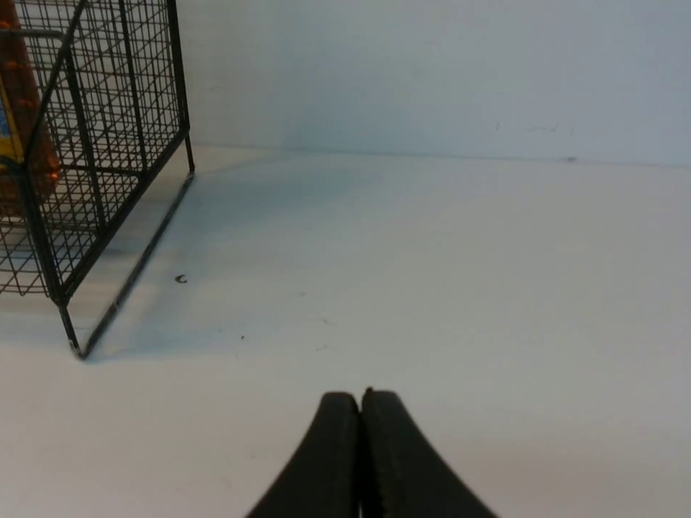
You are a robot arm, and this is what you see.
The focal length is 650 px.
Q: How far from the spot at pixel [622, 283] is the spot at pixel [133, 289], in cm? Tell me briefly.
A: Approximately 31.9 cm.
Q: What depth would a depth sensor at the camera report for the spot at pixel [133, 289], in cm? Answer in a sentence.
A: It's 42.0 cm away.
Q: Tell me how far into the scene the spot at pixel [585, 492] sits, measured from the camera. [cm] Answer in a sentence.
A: That's 29.6 cm.
